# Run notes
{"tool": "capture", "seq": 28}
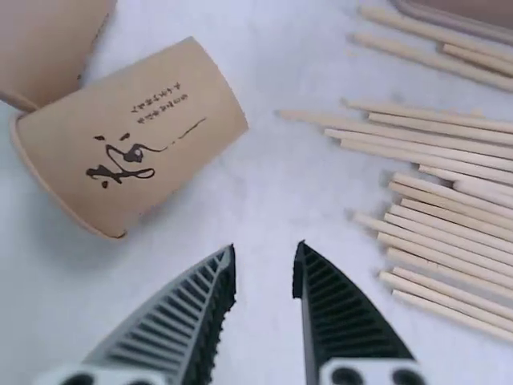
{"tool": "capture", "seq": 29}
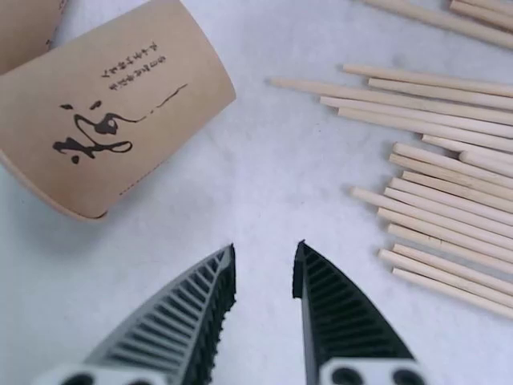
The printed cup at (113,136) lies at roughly 13.7 centimetres from the camera.
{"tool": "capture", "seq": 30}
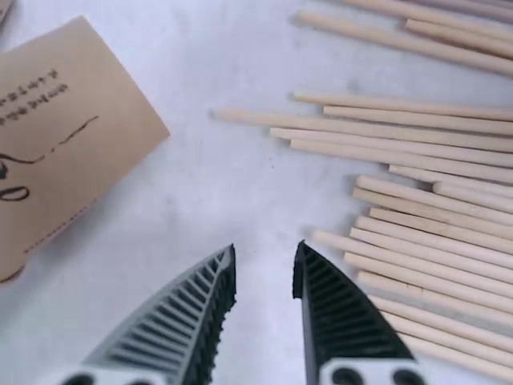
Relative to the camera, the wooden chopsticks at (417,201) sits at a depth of 14.5 centimetres.
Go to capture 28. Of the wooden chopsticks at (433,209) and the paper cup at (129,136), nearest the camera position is the paper cup.
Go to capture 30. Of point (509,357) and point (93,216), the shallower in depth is point (509,357).
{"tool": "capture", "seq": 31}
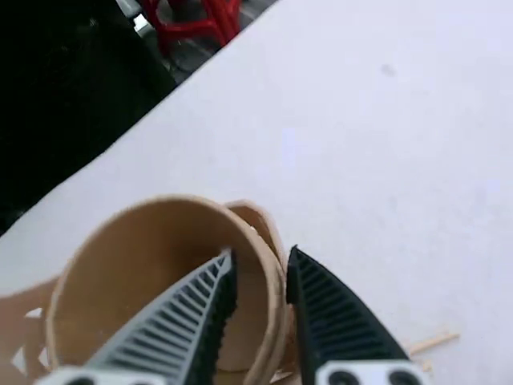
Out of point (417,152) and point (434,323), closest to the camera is point (434,323).
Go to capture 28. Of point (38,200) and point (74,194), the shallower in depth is point (74,194).
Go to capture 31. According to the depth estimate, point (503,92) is 31.1 centimetres from the camera.
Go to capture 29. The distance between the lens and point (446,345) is 17.4 centimetres.
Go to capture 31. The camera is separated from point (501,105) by 30.7 centimetres.
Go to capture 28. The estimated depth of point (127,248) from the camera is 21.1 centimetres.
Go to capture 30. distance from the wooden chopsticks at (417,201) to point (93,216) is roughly 14.2 centimetres
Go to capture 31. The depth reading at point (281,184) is 33.6 centimetres.
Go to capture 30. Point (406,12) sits 15.7 centimetres from the camera.
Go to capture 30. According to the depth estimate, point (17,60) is 11.3 centimetres from the camera.
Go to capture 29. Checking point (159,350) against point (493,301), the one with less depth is point (159,350).
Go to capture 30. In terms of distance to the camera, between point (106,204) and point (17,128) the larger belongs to point (106,204).
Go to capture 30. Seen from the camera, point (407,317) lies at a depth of 14.1 centimetres.
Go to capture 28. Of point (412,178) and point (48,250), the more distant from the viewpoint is point (48,250).
